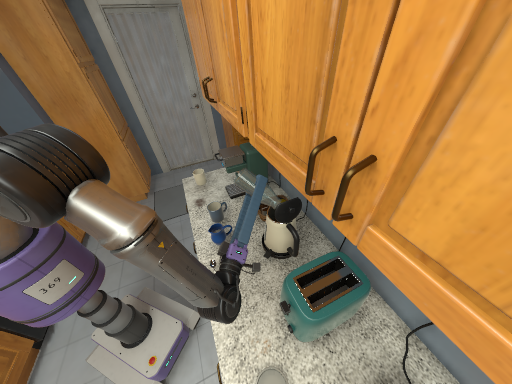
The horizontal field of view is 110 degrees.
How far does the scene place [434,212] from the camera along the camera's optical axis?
15.8 centimetres

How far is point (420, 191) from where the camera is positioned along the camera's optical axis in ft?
0.534

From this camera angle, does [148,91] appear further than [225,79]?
Yes

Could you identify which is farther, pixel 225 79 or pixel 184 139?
pixel 184 139

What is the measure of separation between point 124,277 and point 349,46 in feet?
7.573

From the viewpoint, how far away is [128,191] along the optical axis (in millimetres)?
2512

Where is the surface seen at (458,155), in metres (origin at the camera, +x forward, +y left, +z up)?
(0.133, -0.148, 0.027)

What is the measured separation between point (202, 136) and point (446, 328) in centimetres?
337.9

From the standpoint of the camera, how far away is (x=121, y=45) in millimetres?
2161

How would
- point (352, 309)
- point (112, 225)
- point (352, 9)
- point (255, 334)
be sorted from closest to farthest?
1. point (352, 9)
2. point (112, 225)
3. point (352, 309)
4. point (255, 334)

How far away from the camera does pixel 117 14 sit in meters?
2.016

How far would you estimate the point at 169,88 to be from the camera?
258.9cm

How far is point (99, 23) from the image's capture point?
1.985 meters

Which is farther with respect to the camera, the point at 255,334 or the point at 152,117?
the point at 152,117

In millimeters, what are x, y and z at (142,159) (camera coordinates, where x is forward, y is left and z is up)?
(2779, 1741, 499)

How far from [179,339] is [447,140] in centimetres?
161.2

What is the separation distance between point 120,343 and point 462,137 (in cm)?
177.6

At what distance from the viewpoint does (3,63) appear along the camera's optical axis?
1467 millimetres

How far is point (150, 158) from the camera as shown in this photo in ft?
9.847

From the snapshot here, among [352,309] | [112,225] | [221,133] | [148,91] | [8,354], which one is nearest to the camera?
[112,225]

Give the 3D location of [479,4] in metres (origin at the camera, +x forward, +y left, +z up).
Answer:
(0.107, -0.132, 0.111)

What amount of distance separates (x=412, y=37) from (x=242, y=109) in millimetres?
449

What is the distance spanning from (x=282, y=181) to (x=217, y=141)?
2.419m
